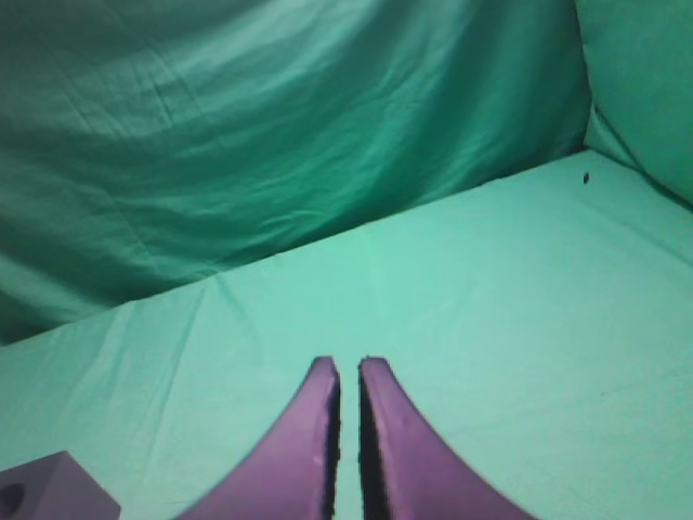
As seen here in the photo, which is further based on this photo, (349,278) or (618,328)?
(349,278)

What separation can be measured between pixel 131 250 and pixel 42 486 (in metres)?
0.388

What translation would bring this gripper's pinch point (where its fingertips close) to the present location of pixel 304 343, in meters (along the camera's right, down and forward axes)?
(-0.043, 0.077, 0.406)

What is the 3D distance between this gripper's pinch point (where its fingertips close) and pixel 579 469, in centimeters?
27.8

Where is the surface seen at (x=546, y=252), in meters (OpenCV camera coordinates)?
(0.188, 0.012, 0.509)

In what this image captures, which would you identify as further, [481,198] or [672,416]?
[481,198]

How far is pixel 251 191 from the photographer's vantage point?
68.3 centimetres

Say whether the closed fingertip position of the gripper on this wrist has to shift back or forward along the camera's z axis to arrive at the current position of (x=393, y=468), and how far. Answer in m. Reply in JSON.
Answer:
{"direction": "back", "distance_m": 0.047}

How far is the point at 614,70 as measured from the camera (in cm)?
55.0

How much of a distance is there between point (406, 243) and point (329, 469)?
0.531m

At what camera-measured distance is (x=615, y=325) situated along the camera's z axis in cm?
41.1

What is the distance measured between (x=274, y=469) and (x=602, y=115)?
645 millimetres

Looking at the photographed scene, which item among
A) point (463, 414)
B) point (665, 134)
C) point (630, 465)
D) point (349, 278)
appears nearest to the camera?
point (630, 465)

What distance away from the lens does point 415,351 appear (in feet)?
1.517

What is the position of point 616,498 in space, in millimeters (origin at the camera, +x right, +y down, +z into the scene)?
(154, 149, 308)

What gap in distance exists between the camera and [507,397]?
39.1 cm

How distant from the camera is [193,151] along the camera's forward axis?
642 mm

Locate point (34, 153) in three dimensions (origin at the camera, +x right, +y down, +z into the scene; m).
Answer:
(-0.372, -0.103, 0.633)

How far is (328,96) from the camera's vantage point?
61.8 cm

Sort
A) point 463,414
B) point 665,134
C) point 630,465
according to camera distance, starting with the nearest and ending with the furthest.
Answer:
point 630,465 → point 463,414 → point 665,134

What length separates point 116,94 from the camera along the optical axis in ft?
1.970

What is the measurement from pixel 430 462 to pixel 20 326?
86.3cm

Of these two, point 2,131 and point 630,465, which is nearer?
point 630,465

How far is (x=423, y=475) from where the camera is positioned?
0.073 m

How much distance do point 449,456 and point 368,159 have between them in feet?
1.985

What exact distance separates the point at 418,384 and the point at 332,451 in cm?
35.0

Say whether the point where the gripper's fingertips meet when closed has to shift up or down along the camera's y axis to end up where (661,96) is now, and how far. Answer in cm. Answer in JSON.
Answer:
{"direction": "up", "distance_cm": 15.5}
